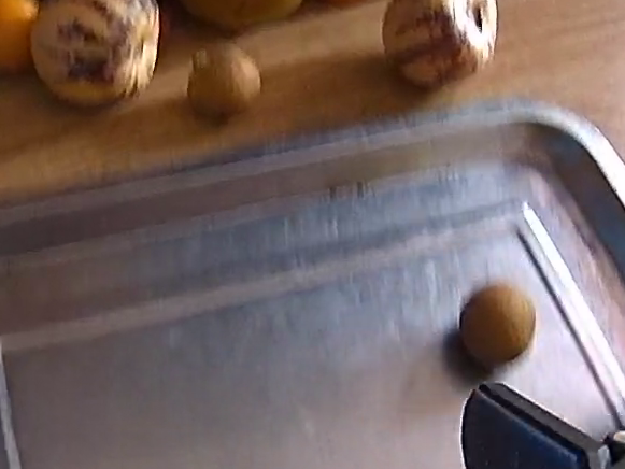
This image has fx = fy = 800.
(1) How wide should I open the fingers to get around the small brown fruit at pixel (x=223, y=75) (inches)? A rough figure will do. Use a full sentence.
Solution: The span of the small brown fruit at pixel (x=223, y=75) from edge to edge is 1 inch.
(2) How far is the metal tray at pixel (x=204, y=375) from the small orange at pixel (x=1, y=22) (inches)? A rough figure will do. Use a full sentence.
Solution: The 3D distance between the metal tray at pixel (x=204, y=375) and the small orange at pixel (x=1, y=22) comes to 7 inches.
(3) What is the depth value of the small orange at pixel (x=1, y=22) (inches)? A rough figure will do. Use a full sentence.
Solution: The estimated depth of the small orange at pixel (x=1, y=22) from the camera is 13 inches.
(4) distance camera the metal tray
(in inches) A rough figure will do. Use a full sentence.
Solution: Along the camera's viewing axis, the metal tray is 10 inches out.
